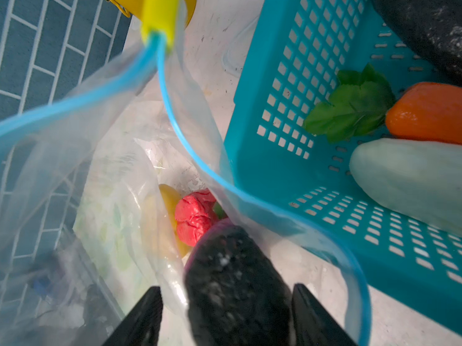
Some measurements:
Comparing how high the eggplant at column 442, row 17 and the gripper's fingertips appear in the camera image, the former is higher.
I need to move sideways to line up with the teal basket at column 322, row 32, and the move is 8 cm right.
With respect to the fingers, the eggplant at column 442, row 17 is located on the right.
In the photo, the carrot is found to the right of the gripper.
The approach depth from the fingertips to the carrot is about 8 cm.
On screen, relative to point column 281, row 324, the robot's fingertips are higher.
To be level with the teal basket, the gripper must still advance 13 cm.
